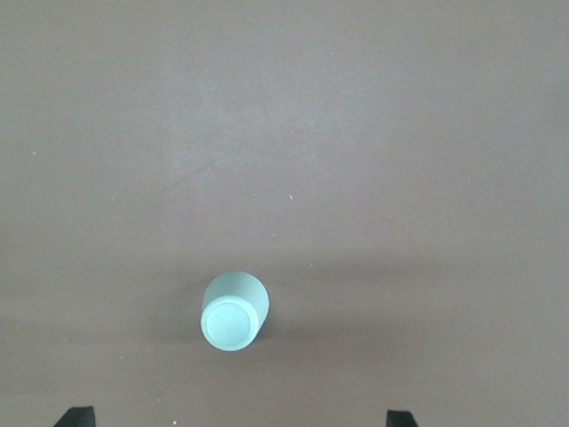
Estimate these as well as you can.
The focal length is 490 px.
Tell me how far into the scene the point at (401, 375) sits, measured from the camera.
Close to 56.4 centimeters.

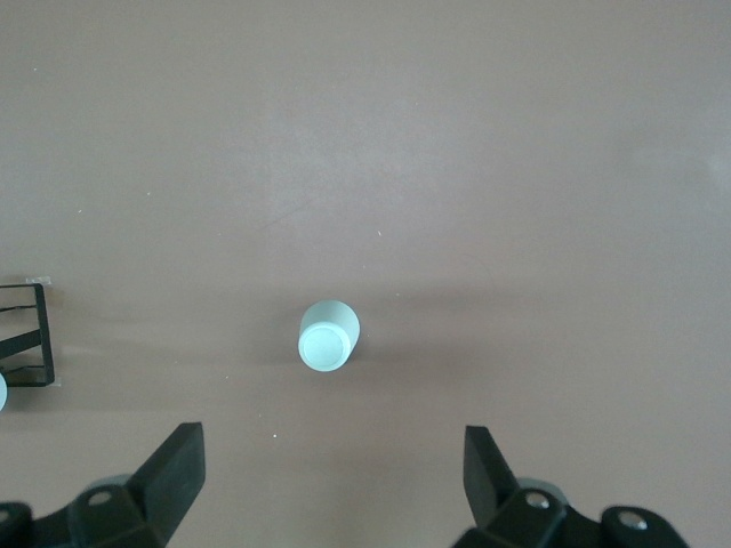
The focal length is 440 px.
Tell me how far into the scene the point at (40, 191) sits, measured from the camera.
Close to 53.7 centimeters.

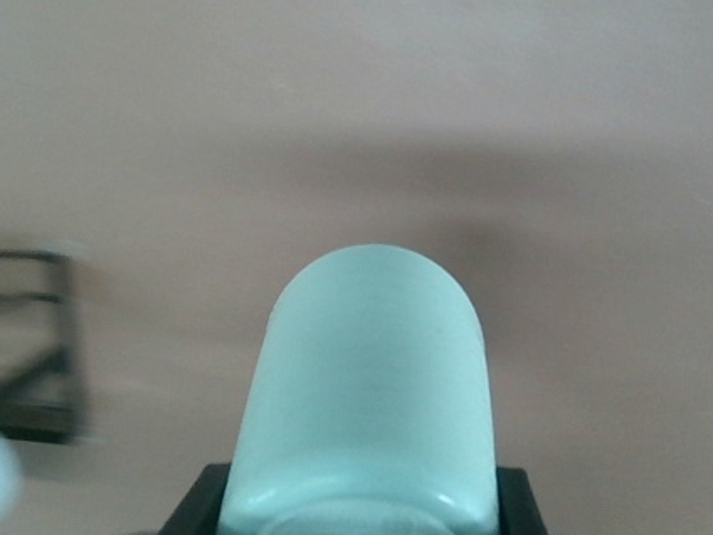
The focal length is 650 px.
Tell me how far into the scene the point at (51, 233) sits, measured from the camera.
Close to 42.6 centimeters.

